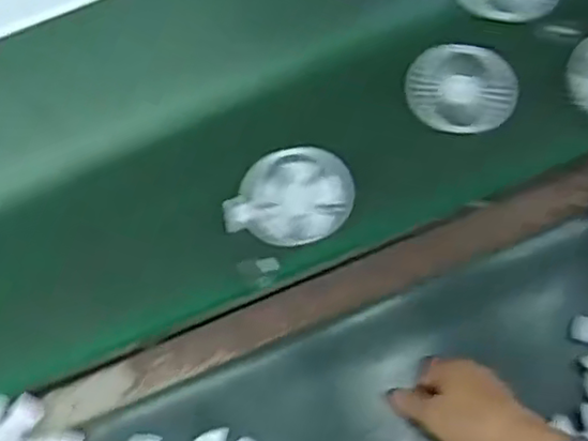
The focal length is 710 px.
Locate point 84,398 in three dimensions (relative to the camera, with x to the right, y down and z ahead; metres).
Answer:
(-0.191, 0.163, 0.647)

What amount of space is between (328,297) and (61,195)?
1.009ft

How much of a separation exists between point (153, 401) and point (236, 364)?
0.081 meters

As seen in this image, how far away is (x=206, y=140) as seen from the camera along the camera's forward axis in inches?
29.13

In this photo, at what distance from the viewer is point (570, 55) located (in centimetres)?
71.7

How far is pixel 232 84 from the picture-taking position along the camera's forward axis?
0.722 m

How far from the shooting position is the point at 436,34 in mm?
736

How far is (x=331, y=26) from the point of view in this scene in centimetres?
71.4

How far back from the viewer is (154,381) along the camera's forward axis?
0.646 meters

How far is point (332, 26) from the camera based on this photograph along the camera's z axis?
71.4cm

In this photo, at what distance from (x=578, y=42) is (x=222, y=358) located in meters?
0.469

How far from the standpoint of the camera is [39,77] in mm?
678

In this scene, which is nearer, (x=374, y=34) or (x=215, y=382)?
(x=215, y=382)

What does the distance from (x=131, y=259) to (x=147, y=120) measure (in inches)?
6.25

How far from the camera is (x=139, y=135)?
726 mm

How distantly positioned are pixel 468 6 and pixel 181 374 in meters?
0.474

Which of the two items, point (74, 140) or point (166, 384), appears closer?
point (166, 384)

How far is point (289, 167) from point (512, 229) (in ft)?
0.723

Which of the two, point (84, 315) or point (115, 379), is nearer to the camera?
point (115, 379)

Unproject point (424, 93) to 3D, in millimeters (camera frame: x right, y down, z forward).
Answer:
(132, -128, 710)

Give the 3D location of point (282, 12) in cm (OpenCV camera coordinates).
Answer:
(-1.2, -20.6, 69.8)
